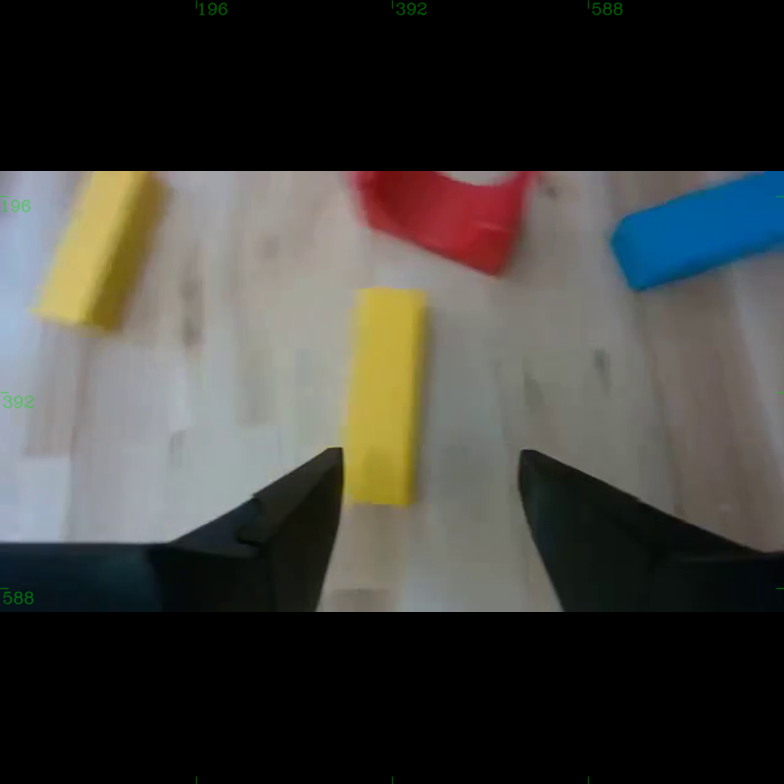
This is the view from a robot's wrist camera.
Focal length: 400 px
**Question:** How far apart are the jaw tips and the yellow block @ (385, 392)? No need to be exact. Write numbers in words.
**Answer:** Four centimetres

